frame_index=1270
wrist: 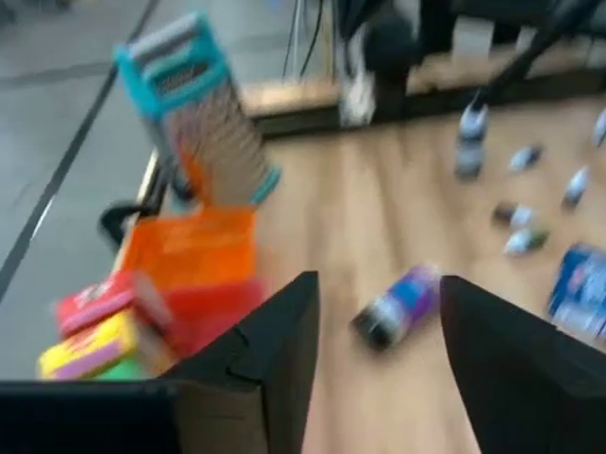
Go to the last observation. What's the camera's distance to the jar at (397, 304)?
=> 43.4 centimeters.
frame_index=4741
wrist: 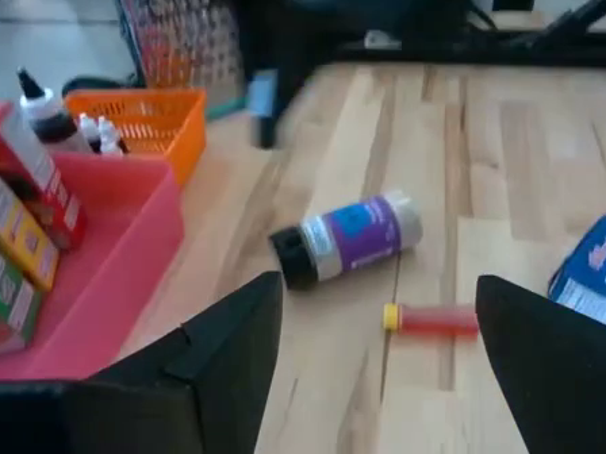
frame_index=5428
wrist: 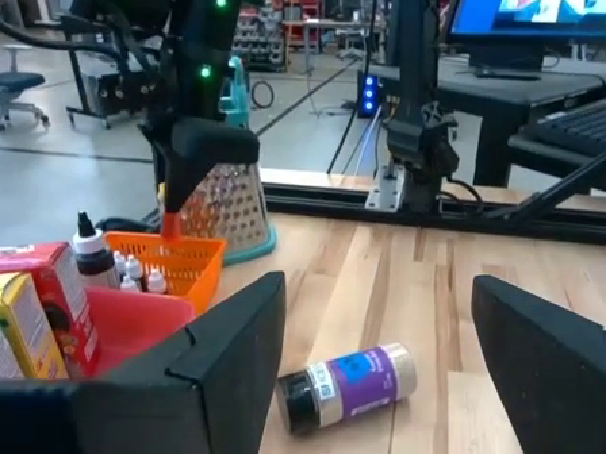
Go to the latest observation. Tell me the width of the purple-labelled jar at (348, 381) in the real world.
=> 4.5 centimeters.
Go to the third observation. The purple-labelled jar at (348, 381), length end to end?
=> 10.9 centimeters.
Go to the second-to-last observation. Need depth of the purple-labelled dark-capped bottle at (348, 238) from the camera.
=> 31.3 centimeters.
